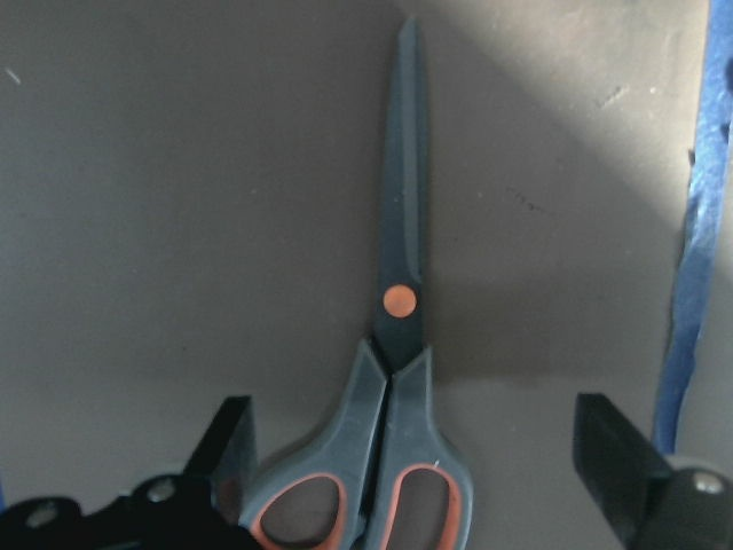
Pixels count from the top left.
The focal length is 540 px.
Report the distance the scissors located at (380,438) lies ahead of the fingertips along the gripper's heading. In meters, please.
0.012 meters
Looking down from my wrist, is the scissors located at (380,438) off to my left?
Yes
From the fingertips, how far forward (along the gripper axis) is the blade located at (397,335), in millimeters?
11 millimeters
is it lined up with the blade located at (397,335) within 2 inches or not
Yes
